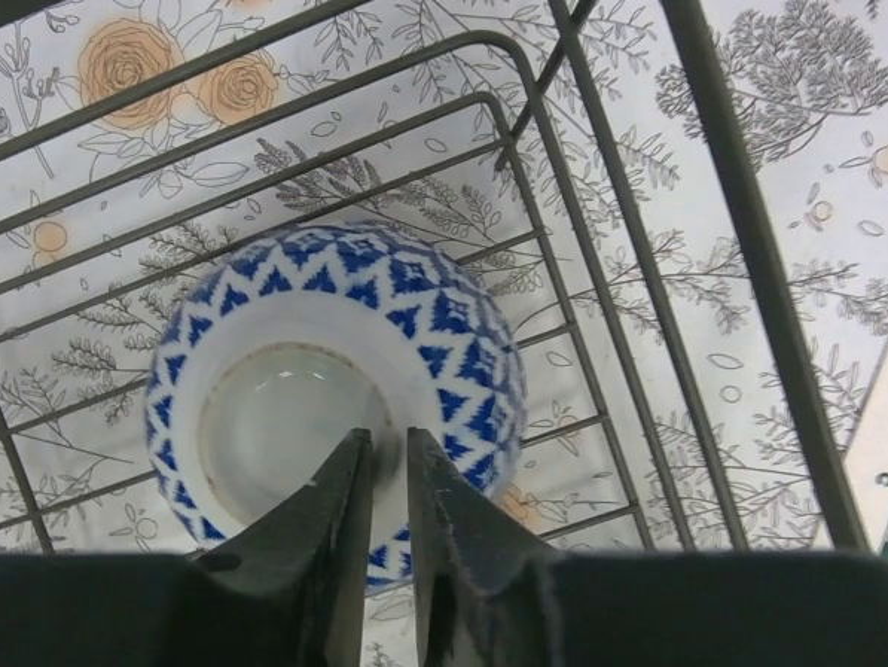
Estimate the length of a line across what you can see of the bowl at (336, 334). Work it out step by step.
Real size ≈ 9.5 cm
Opposite edges: (156, 353), (520, 438)
Apparent size = √((520 − 156)² + (438 − 353)²) = 374 px
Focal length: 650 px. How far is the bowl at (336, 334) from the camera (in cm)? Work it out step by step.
Depth = focal length × real size ÷ apparent size = 650 × 9.5 ÷ 374 = 16.5 cm
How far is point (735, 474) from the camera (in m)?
0.22
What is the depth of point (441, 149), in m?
0.22
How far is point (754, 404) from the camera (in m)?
0.22
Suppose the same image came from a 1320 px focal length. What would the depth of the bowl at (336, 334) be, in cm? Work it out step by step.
Depth = focal length × real size ÷ apparent size = 1320 × 9.5 ÷ 374 = 33.5 cm
